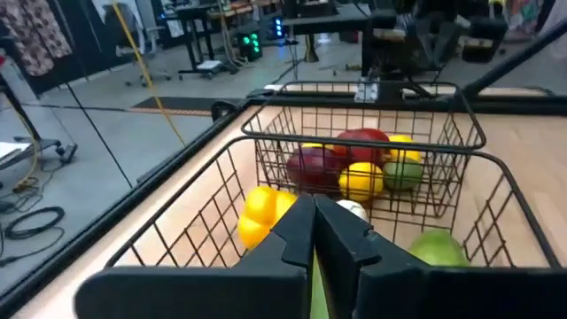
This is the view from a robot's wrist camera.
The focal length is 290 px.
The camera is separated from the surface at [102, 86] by 5.01 m.
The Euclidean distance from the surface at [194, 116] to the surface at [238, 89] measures 0.90 m.
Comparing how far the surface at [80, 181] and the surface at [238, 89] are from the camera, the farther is the surface at [238, 89].
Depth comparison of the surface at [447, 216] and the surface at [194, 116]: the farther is the surface at [194, 116].
